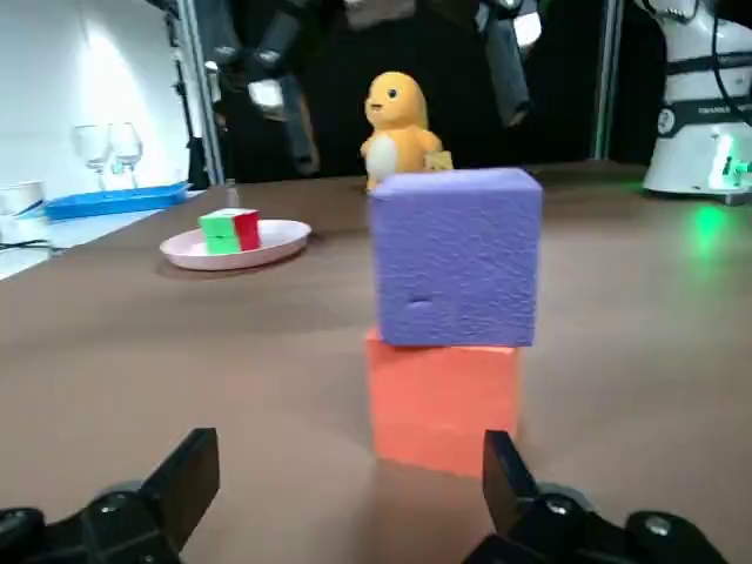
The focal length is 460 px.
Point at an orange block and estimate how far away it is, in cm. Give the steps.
Location: (442, 400)
Opposite edges: (368, 396), (519, 416)
Size in the image = √((519 − 368)² + (416 − 396)²) = 152 px
Physical size ≈ 6.4 cm
Depth = focal length × physical size ÷ size in the image = 460 × 6.4 ÷ 152 = 19.4 cm
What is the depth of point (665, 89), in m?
0.729
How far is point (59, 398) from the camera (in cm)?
28.1
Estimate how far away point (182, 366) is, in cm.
31.1
